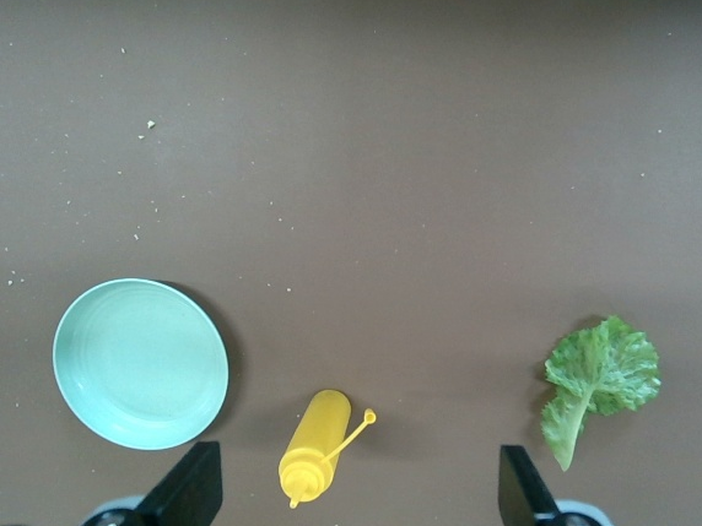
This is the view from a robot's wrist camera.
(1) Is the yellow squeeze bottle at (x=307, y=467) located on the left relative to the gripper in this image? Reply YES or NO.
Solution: YES
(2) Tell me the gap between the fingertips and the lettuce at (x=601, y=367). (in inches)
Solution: 16.4 inches
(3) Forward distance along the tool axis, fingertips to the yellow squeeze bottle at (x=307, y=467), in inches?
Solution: 8.8 inches
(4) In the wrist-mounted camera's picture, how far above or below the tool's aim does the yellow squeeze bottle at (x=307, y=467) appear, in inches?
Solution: 4.8 inches down
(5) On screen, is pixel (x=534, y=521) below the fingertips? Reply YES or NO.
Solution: YES
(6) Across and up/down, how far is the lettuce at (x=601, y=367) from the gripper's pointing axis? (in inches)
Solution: 9.3 inches right, 2.8 inches down
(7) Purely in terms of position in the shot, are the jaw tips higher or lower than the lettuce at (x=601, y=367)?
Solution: lower
